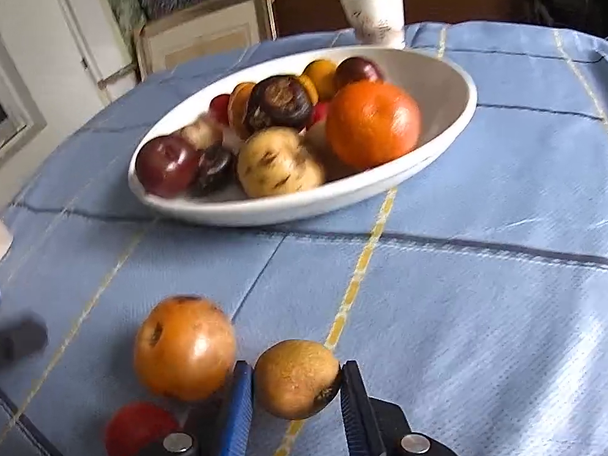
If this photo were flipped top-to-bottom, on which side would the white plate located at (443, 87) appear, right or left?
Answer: right
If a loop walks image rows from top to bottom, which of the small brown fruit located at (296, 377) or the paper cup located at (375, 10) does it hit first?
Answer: the paper cup
